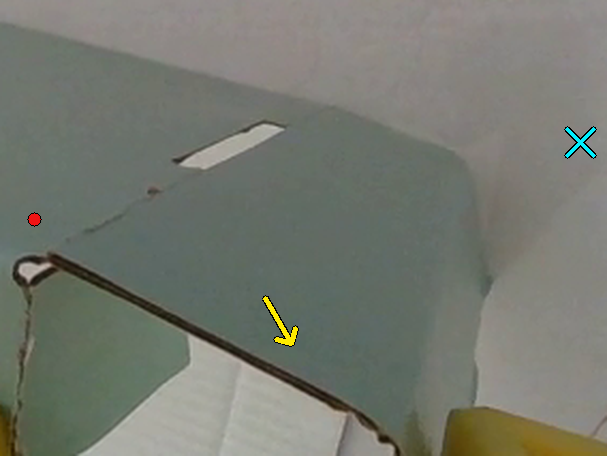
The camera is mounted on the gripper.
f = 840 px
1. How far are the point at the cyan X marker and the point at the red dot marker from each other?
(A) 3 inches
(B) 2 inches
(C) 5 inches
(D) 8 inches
C
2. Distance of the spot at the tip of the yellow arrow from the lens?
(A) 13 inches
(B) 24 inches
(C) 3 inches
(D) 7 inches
C
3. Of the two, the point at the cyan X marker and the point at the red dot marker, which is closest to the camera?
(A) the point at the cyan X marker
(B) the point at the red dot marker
B
